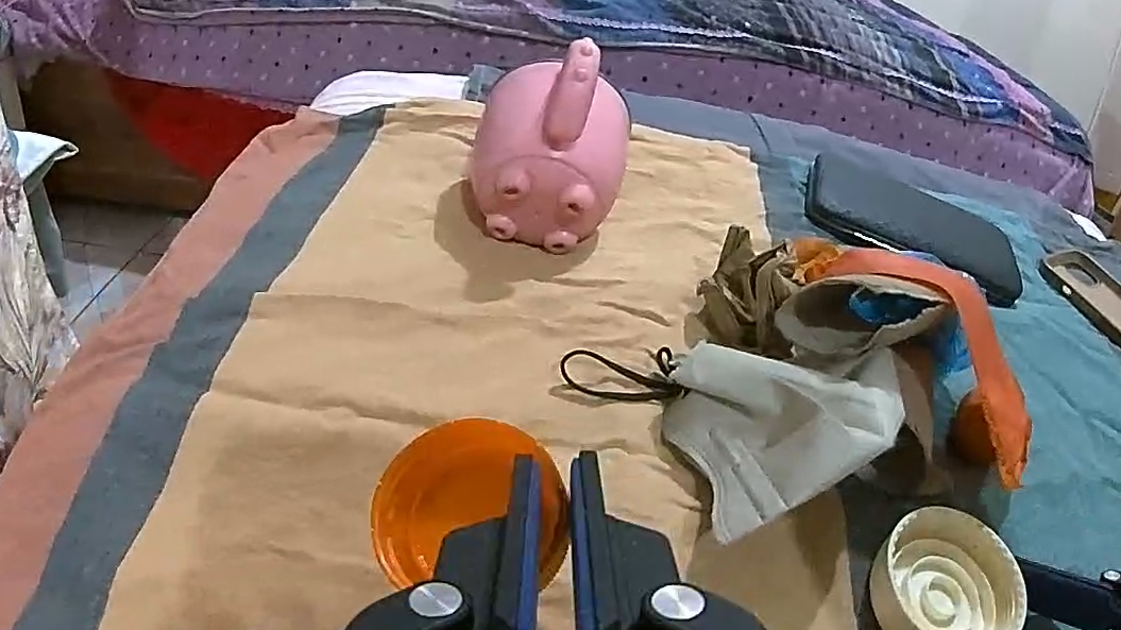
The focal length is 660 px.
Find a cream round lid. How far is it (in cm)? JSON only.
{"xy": [947, 599], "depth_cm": 17.5}
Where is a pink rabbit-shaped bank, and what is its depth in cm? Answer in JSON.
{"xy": [554, 159], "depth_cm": 27.8}
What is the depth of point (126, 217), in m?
1.096
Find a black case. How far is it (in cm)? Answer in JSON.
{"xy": [910, 232], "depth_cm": 34.4}
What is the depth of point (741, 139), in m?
0.424
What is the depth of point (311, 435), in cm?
20.0
